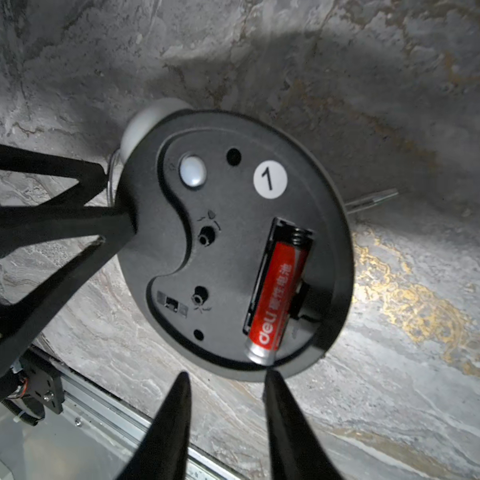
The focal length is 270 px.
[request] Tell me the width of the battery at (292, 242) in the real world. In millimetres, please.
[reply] 14 mm
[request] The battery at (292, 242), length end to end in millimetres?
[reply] 56 mm
